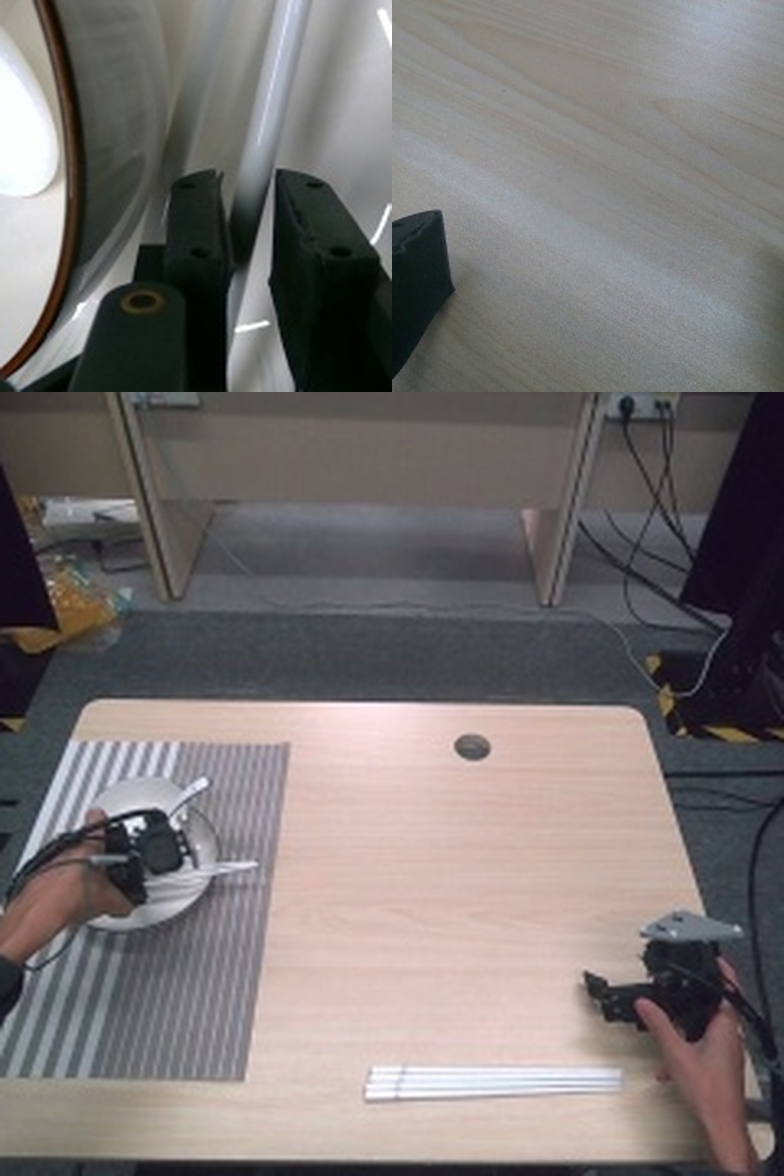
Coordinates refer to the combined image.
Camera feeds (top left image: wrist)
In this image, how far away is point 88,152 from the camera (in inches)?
2.69

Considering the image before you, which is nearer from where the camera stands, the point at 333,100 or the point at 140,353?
the point at 140,353

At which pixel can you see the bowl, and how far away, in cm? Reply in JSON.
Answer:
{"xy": [100, 132], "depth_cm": 7.1}

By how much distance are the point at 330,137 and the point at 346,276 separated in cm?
5.7

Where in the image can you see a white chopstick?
(286, 58)

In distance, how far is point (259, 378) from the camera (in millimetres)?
148

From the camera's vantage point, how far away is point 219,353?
0.255ft

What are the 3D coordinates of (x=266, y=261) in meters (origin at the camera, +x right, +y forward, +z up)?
(0.018, 0.137, -0.017)

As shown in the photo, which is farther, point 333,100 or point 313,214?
point 333,100

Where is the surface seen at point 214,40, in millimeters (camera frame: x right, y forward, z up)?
(4, 125, 36)

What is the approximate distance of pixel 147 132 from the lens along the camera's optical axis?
0.086 m

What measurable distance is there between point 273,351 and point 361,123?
0.067 metres

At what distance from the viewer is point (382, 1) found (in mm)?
108

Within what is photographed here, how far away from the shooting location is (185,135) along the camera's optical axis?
0.129 meters

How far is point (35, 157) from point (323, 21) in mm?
75

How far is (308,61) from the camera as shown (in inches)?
4.70

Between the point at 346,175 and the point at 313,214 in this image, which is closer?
the point at 313,214

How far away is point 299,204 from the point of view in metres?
0.088

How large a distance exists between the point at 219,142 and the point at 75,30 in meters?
0.065
